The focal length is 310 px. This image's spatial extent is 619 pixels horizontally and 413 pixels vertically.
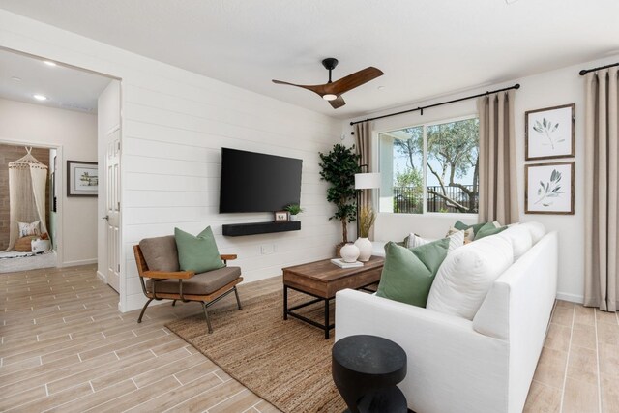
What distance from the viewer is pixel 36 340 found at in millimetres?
2613

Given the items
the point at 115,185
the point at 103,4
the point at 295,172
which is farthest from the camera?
the point at 295,172

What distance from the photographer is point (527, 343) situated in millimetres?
1680

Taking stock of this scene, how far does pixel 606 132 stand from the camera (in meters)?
3.30

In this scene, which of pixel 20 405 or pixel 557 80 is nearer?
pixel 20 405

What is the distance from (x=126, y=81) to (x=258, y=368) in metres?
3.12

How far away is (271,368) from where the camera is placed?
2191mm

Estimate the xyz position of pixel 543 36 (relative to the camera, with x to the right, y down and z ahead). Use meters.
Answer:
(2.22, -1.62, 2.94)

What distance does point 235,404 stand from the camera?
1.82 metres

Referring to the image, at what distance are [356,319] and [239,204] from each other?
2774 millimetres

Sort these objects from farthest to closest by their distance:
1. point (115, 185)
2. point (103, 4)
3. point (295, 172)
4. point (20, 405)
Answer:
1. point (295, 172)
2. point (115, 185)
3. point (103, 4)
4. point (20, 405)

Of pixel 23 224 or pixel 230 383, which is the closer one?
pixel 230 383

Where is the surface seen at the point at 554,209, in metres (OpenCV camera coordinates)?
(2.91, 0.03, 3.66)

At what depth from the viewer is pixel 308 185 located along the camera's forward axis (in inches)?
209

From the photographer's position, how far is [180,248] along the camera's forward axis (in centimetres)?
314

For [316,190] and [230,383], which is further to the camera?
[316,190]

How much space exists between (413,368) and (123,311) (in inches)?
120

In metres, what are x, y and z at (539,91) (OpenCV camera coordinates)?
(2.81, -1.41, 3.79)

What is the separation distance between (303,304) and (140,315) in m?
1.59

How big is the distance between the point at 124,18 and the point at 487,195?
4457 millimetres

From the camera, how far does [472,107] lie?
434cm

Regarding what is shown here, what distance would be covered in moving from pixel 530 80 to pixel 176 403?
491 cm

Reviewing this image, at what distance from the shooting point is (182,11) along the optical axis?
257cm
